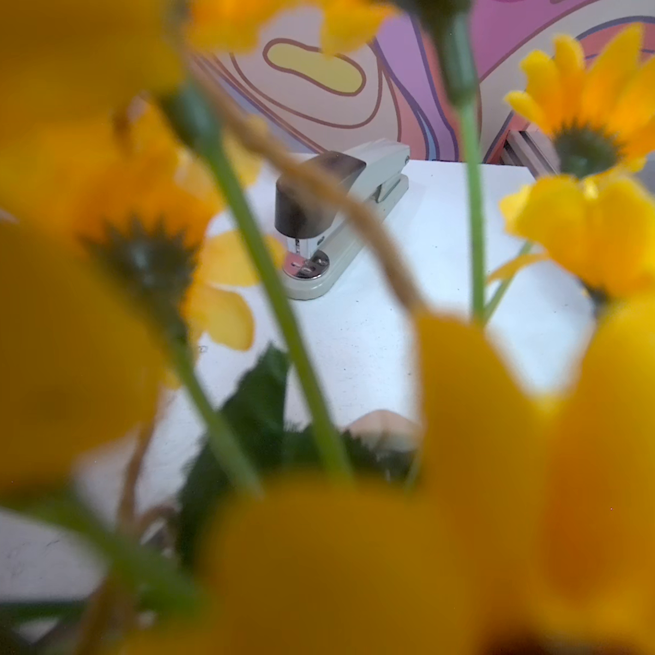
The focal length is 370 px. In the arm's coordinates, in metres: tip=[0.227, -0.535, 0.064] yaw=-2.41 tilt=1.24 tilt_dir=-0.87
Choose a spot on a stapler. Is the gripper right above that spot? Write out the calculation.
Stapler: at (320, 260)
Where the gripper would land: (371, 529)
Gap right in the picture ≈ -0.028 m
Gap up in the picture ≈ 0.149 m
Picture right, in the arm's axes = (cos(yaw), sin(yaw)) = (cos(-2.41), sin(-2.41)) = (-0.744, -0.668)
Picture up, in the arm's axes = (-sin(yaw), cos(yaw)) = (0.668, -0.744)
Move = gap right * picture right + gap up * picture up = -0.028 * (-0.744, -0.668) + 0.149 * (0.668, -0.744) = (0.120, -0.092) m
Goal = tip + move = (0.227, -0.535) + (0.120, -0.092) = (0.347, -0.627) m
Length of the move = sqrt(0.120^2 + (-0.092)^2) = 0.151 m
Lined up (within 0.02 m)? 0.151 >= 0.02, so no
